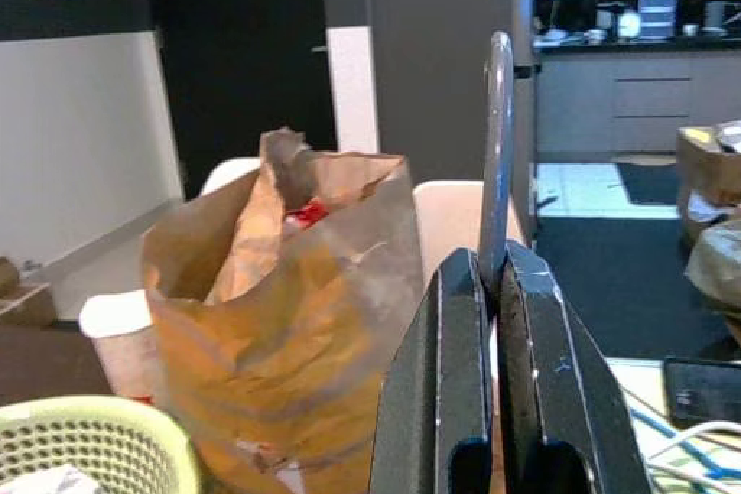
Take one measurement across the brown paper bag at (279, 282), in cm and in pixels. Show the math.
Actual size ~ 25.6 cm
Edge pixels: (229, 489), (311, 151)
Size in pixels = sqrt((311 - 229)**2 + (489 - 151)**2) = 348 px
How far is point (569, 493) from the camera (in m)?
0.065
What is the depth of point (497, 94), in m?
0.107
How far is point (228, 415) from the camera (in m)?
0.378
